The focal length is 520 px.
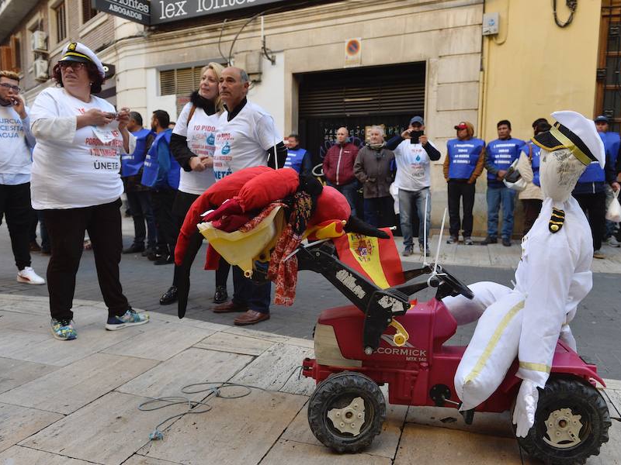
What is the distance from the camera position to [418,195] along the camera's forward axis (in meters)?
7.95

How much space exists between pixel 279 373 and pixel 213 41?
1079 centimetres

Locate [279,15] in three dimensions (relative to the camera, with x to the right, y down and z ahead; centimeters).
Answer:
(-65, -464, 1117)

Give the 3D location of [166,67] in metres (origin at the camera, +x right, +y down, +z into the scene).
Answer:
(-3.65, -4.19, 13.32)

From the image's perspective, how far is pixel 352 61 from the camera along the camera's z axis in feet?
34.4

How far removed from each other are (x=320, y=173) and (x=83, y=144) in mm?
7385

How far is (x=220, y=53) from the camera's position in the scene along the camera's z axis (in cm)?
1210

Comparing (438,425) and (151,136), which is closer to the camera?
(438,425)

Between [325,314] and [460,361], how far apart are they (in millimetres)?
656

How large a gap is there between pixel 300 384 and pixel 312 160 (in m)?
9.01

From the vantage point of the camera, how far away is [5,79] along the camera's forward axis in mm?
5281

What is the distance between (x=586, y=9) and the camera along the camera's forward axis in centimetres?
849

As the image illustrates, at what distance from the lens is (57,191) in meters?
3.66

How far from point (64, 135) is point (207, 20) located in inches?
391

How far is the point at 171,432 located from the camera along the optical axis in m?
2.49

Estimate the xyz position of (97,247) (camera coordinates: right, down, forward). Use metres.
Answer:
(-1.62, 0.12, 4.00)

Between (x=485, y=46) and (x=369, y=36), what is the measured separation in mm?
2258

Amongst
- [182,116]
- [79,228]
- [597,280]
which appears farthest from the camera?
[597,280]

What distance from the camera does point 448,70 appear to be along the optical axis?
31.3ft

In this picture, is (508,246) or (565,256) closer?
(565,256)

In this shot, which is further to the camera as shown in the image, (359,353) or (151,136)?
(151,136)

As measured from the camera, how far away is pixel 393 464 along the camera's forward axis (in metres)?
2.22

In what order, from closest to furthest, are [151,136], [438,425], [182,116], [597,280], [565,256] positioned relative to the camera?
[565,256] < [438,425] < [182,116] < [597,280] < [151,136]
